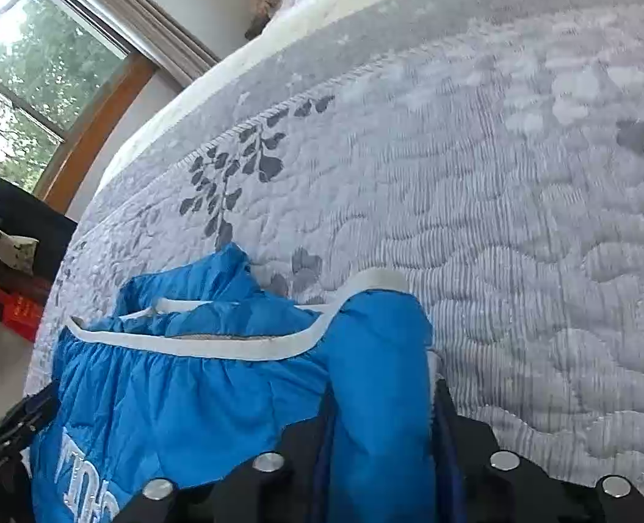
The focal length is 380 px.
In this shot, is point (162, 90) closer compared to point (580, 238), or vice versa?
point (580, 238)

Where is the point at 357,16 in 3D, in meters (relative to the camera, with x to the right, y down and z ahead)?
(0.026, -0.275, 0.354)

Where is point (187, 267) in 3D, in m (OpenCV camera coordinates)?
(-0.098, 0.003, 0.260)

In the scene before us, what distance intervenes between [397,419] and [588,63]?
0.697ft

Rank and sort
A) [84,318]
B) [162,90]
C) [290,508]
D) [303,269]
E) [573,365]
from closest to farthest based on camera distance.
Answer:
[290,508], [573,365], [303,269], [84,318], [162,90]

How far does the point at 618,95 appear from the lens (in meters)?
0.133

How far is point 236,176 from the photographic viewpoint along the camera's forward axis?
1.029 feet

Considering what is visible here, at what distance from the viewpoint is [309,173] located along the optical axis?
247 mm

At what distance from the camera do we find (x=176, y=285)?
0.844 ft

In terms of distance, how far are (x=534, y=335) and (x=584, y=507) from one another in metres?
0.075

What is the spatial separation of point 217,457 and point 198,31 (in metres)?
2.736

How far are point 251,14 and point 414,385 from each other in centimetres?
327.5

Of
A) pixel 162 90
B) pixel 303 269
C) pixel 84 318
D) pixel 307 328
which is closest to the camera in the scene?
pixel 307 328

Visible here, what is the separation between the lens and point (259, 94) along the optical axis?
0.384 meters

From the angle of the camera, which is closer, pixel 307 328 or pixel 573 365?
pixel 573 365

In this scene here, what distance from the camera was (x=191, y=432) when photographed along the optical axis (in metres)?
0.159

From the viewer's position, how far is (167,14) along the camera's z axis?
5.923 ft

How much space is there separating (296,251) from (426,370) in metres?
0.129

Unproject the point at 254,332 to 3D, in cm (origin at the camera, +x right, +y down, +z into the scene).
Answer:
(-3.3, 3.3, 17.8)

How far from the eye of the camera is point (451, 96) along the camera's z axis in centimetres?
20.2

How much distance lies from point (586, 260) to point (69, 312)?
0.684 metres

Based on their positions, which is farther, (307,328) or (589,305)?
(307,328)

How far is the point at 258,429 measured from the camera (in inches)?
5.68
